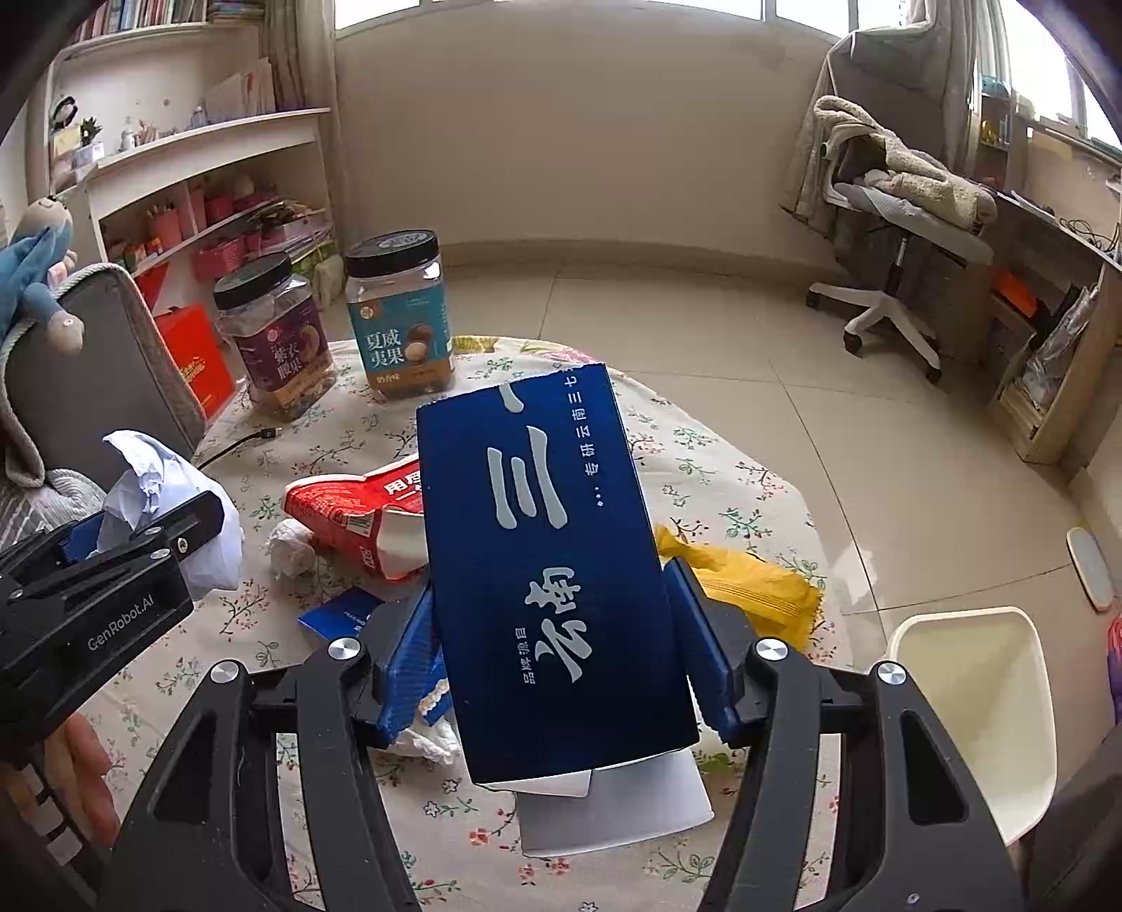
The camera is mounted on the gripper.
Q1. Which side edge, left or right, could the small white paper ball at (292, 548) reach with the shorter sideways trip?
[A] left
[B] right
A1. A

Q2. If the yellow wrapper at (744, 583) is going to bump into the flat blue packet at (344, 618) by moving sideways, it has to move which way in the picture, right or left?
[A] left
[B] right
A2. A

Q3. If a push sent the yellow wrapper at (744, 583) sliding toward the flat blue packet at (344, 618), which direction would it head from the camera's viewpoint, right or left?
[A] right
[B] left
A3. B

